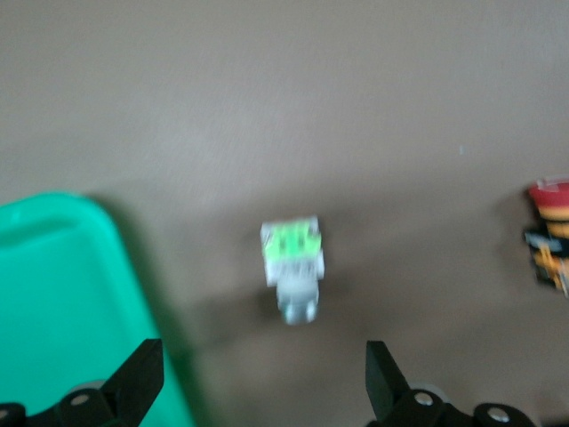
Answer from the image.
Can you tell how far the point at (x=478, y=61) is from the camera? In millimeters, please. I'd say 240 mm.
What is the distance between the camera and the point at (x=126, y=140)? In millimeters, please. Estimated at 233 mm.
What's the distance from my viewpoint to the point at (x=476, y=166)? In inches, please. Depth: 9.8 in.
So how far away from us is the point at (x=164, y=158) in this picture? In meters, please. Its depth is about 0.236 m.
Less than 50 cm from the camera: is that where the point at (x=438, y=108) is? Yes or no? yes
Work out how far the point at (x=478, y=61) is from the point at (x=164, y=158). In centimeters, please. Best guess: 22.9 cm.
